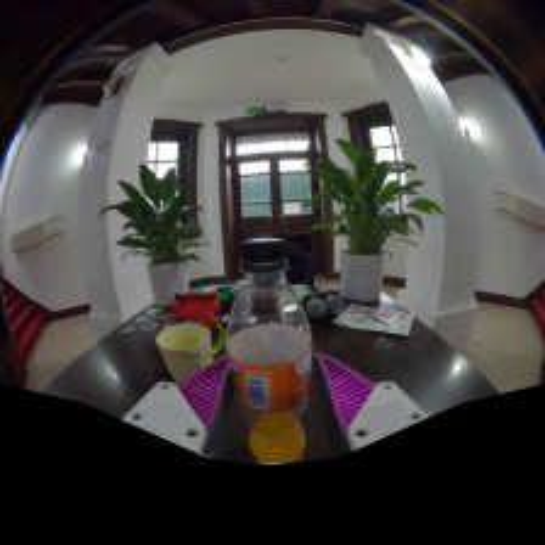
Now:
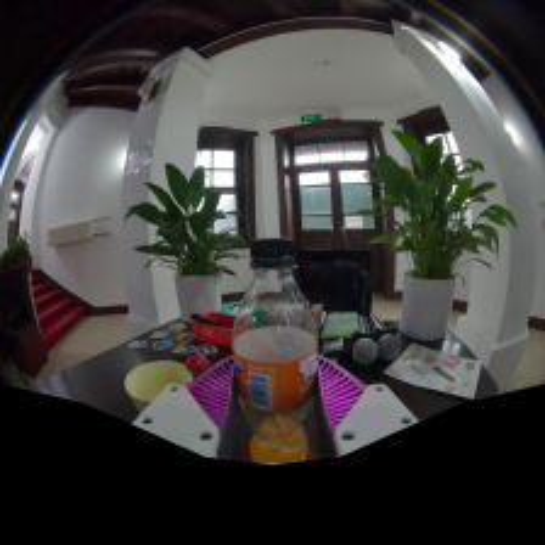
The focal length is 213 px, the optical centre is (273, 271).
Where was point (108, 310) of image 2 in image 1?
[68, 312]
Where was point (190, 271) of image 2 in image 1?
[163, 259]
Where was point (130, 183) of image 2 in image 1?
[88, 180]
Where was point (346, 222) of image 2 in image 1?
[285, 209]
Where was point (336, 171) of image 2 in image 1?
[276, 161]
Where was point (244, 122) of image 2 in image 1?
[190, 114]
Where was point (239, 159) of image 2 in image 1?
[183, 150]
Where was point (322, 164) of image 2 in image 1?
[263, 154]
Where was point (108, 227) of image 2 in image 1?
[61, 226]
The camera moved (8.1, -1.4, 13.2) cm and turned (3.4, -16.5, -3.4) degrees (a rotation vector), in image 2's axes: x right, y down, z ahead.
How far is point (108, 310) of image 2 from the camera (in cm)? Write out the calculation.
Match in image 1: (68, 312)
Lens distortion: too large to triangulate
Depth ≈ 264.4 cm
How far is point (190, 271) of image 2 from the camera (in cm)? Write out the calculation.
Match in image 1: (163, 259)
Lens distortion: too large to triangulate
Depth ≈ 64.9 cm
